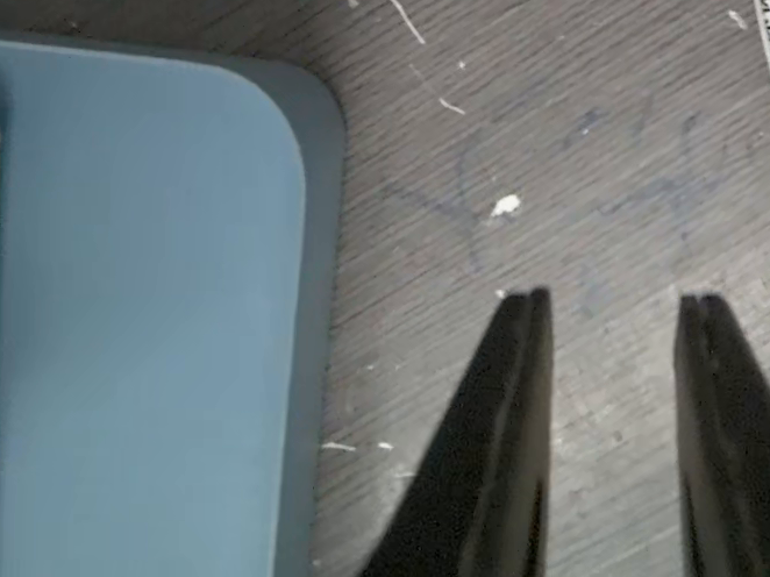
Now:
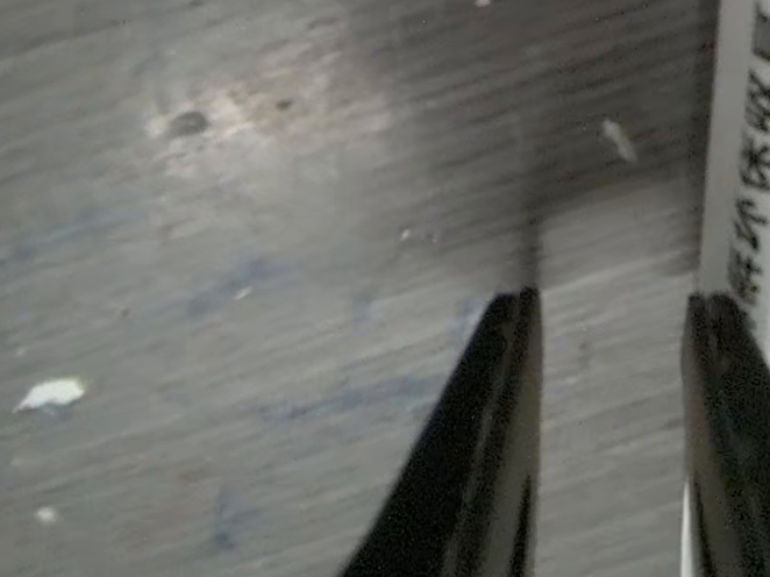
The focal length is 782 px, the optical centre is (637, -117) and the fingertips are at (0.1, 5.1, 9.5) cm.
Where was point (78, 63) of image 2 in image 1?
[519, 17]
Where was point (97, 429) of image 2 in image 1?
[524, 228]
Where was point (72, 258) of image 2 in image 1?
[515, 119]
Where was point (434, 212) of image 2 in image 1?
[663, 72]
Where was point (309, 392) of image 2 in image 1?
[620, 192]
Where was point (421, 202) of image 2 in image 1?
[657, 68]
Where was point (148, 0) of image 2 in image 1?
out of view
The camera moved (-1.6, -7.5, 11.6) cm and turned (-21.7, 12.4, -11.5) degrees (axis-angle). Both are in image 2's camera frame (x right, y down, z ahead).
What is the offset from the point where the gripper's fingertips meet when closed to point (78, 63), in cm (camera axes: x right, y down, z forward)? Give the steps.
Match in image 1: (519, 17)
Lens distortion: small
With the camera's turn undone = (519, 17) rotated by (21.7, -12.4, 11.5) degrees = (338, -330)
Disparity in y = -330 − 63 = -393 px
Pixels from centre = -330 − (-117) = -213 px
Depth = (focal length × move down − pixels from centre × move ahead) ÷ disparity = (782 × (-7.5) − (-213) × 11.6) ÷ (-393) = (-5865 − (-2470.8)) ÷ (-393) = -3394.2 ÷ (-393) = 8.6 cm
Right of the camera ≈ -6.2 cm
Down from the camera ≈ 1.8 cm
Offset = (right, down, depth) − fingertips = (-6.2, 1.8, 8.6) − (0.1, 5.1, 9.5) = (-6.3, -3.3, -0.9) cm
Would closing now pinch that exact spot? no
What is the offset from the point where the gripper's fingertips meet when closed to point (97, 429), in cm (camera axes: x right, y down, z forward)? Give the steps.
Match in image 1: (524, 228)
Lens distortion: small
With the camera's turn undone = (524, 228) rotated by (21.7, -12.4, 11.5) degrees = (322, -122)
Disparity in y = -122 − 429 = -551 px
Pixels from centre = -122 − (-117) = -5 px
Depth = (focal length × move down − pixels from centre × move ahead) ÷ disparity = (782 × (-7.5) − (-5) × 11.6) ÷ (-551) = (-5865 − (-58)) ÷ (-551) = -5807 ÷ (-551) = 10.5 cm
Right of the camera ≈ -7.3 cm
Down from the camera ≈ 6.9 cm
Offset = (right, down, depth) − fingertips = (-7.3, 6.9, 10.5) − (0.1, 5.1, 9.5) = (-7.4, 1.8, 1.0) cm
Would closing now pinch that exact spot? no
